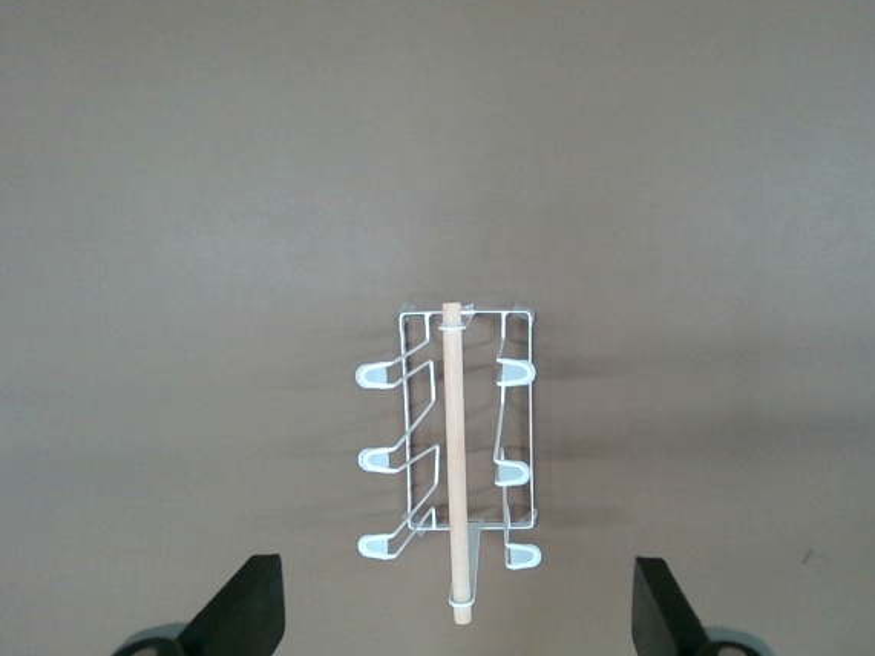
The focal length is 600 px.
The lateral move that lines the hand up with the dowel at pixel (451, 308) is 2.2 cm left.
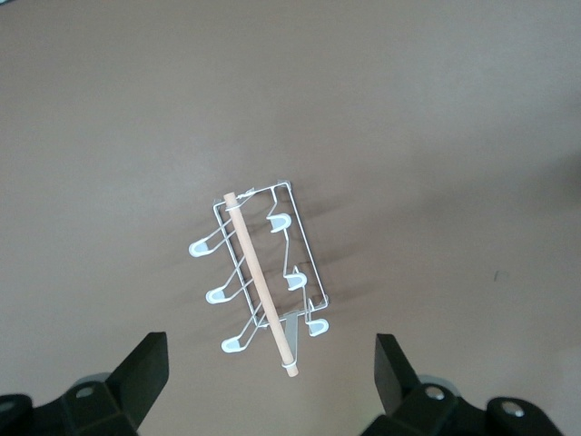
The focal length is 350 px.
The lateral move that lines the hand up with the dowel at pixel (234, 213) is 6.0 cm left.
